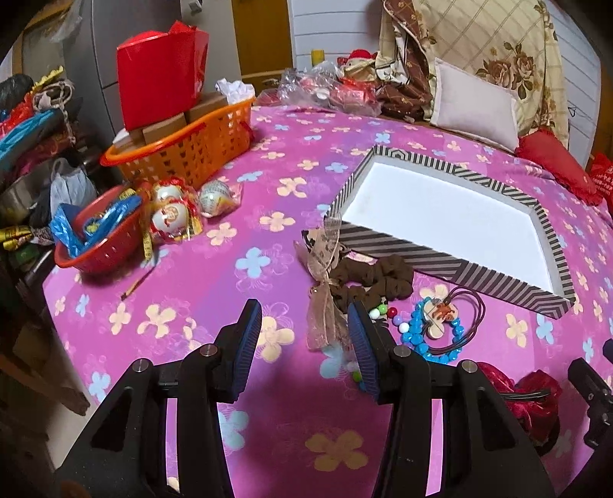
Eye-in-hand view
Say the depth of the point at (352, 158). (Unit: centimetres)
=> 41.9 centimetres
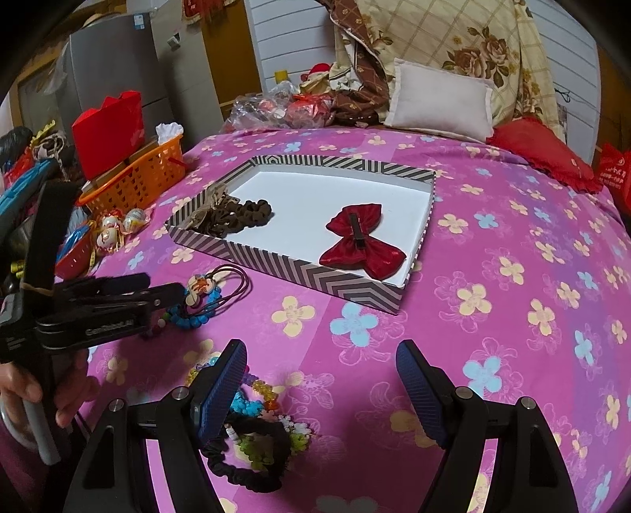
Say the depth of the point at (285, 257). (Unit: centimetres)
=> 20.4 centimetres
